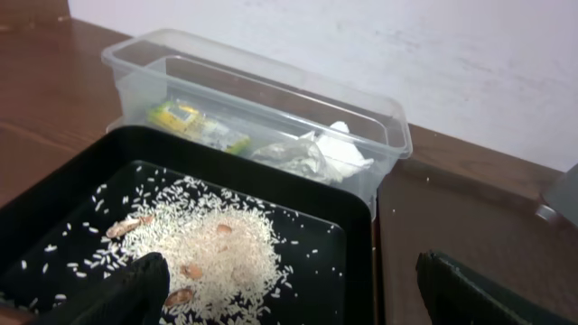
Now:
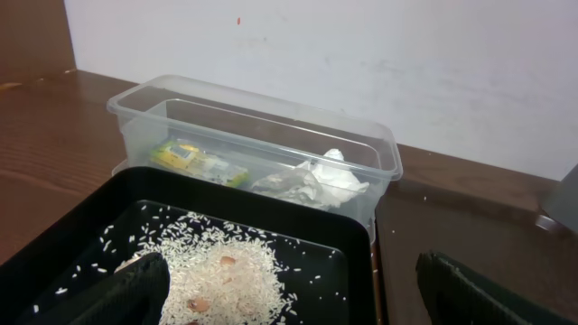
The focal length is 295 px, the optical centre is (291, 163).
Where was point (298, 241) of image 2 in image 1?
[297, 214]
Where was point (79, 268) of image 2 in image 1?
[69, 226]
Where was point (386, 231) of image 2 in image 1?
[386, 209]
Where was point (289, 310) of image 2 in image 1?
[284, 282]
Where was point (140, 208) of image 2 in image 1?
[135, 168]
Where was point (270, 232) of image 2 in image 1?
[269, 202]
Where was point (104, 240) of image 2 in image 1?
[96, 199]
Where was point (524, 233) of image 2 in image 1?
[523, 221]
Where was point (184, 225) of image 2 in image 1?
[180, 189]
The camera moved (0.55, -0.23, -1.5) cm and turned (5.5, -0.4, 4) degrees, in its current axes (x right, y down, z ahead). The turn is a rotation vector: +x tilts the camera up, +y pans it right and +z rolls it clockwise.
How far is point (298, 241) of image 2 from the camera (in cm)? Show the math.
In image 1: (297, 214)
Lens distortion: small
Corrected for the turn = (297, 214) rotated by (-5.5, 0.4, -4) degrees = (304, 243)
Parallax in x = 304 - 298 = 6 px, too small to triangulate
Estimated depth ≈ 32.8 cm
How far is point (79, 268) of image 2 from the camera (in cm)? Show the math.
In image 1: (69, 226)
Lens distortion: small
Corrected for the turn = (69, 226) rotated by (-5.5, 0.4, -4) degrees = (72, 272)
Parallax in x = 72 - 79 = -7 px, too small to triangulate
Estimated depth ≈ 25.3 cm
